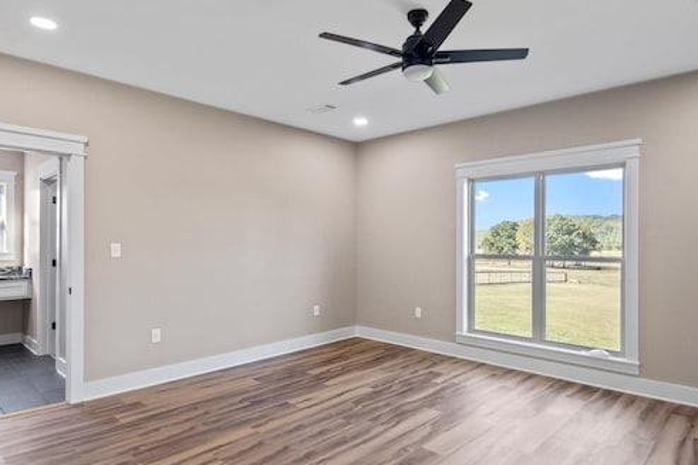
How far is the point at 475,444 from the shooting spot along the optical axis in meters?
2.93

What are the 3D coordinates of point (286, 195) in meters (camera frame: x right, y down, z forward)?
(-0.78, -0.45, 5.42)

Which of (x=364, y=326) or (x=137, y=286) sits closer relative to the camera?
(x=137, y=286)

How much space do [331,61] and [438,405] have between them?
2.99m

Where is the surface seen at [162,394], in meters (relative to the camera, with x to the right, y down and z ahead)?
(-1.69, 1.47, 3.88)

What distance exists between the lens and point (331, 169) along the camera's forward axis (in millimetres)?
5999

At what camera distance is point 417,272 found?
562 cm

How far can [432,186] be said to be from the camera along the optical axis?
5.47m

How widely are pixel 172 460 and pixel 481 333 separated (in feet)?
11.7

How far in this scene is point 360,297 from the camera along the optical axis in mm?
6271

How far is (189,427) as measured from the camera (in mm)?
3189

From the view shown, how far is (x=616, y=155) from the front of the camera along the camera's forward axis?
407 cm

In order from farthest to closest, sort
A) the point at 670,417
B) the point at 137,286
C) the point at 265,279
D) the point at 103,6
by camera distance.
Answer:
the point at 265,279 → the point at 137,286 → the point at 670,417 → the point at 103,6

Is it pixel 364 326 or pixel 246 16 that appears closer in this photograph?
pixel 246 16

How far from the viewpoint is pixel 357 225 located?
20.8 feet

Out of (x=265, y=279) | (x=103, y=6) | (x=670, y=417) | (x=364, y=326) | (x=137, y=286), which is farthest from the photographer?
(x=364, y=326)

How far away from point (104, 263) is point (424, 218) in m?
3.61

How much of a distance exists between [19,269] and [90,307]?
2.81m

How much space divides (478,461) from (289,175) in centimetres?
384

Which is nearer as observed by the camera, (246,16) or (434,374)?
(246,16)

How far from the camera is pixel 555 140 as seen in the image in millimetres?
4481

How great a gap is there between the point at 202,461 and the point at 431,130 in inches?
173

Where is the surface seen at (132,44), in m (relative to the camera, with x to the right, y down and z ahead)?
(-1.59, -1.38, 3.24)
